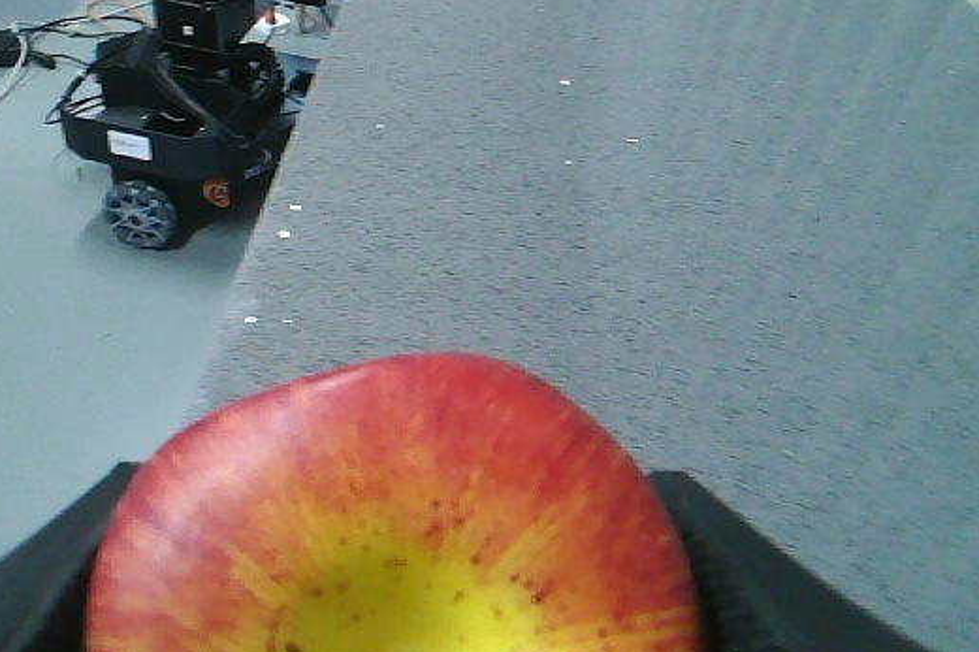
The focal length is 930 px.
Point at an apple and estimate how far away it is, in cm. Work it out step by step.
Position in the image: (394, 571)
Endpoints: (93, 569), (690, 569)
Apparent size = 690 − 93 = 597 px
Physical size ≈ 5.8 cm
Depth = focal length × physical size ÷ apparent size = 930 × 5.8 ÷ 597 = 9.0 cm
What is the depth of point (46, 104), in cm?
234.8
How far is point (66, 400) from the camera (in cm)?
162.1
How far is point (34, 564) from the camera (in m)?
0.09
